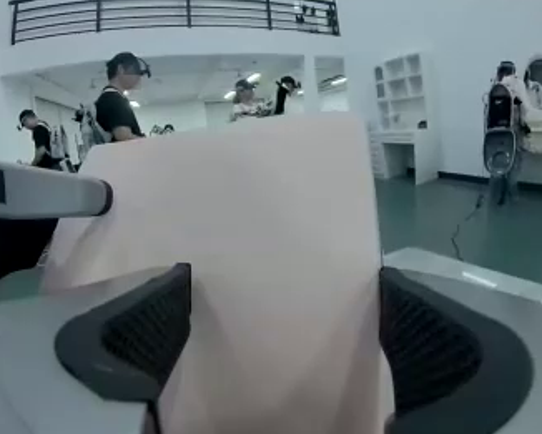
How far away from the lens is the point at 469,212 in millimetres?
2111

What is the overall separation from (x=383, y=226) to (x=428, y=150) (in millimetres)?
1710

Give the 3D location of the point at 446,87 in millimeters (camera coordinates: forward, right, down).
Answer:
(2600, 2385, -1615)

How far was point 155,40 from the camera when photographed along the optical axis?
300.0 centimetres

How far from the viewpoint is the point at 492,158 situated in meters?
1.93

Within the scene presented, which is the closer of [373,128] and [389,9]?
[389,9]

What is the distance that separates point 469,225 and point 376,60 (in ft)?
10.18

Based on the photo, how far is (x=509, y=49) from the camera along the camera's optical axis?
1704 mm

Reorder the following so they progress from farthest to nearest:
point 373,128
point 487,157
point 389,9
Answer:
1. point 373,128
2. point 389,9
3. point 487,157

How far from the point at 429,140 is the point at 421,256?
10.945 feet

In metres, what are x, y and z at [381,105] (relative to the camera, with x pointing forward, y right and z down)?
(3.626, 1.854, -1.776)

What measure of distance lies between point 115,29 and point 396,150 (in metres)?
4.79

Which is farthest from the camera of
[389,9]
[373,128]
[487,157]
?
[373,128]

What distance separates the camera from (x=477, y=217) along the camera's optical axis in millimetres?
1983

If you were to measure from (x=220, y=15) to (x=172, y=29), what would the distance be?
0.91 m

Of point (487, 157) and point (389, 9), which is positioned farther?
point (389, 9)

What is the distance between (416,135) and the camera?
2923mm

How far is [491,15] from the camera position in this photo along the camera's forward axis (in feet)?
5.50

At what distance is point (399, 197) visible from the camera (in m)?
2.85

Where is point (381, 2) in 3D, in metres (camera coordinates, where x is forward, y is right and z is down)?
(2.852, 1.826, -3.376)

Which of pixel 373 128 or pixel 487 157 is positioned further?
pixel 373 128

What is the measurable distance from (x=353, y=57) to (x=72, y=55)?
15.656 feet

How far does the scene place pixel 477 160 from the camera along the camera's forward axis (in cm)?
261.8
